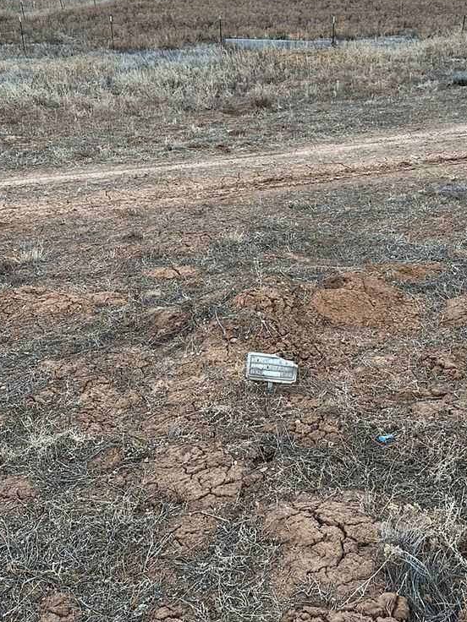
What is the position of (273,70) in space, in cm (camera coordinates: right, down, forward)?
(88, -524, 1512)

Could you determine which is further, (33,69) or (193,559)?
(33,69)

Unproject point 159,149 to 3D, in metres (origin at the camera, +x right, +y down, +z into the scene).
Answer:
(-1.10, -2.43, 10.50)

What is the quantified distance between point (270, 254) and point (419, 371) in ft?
7.59

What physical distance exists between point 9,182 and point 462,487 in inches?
293

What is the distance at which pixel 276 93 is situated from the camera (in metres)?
13.4

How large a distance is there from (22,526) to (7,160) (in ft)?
25.2

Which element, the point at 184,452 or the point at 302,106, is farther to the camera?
the point at 302,106

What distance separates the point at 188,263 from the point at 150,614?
12.5 feet

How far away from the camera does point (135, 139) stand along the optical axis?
35.9ft

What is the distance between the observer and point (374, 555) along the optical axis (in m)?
3.18

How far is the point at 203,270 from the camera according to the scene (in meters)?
6.25

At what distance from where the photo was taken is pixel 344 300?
5.50 m

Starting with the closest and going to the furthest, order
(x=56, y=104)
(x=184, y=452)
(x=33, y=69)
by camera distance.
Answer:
(x=184, y=452)
(x=56, y=104)
(x=33, y=69)

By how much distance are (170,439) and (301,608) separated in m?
1.41

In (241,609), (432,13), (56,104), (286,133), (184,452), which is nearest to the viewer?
(241,609)

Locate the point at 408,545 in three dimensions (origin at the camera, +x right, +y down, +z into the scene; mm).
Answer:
(798, 1072, 3147)

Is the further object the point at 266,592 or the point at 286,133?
the point at 286,133

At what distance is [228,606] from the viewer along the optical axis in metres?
3.06

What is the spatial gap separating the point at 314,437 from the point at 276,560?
931mm

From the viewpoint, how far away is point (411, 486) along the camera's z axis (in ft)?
11.9

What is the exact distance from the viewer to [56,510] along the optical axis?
3653 millimetres

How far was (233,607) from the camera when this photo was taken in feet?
10.0
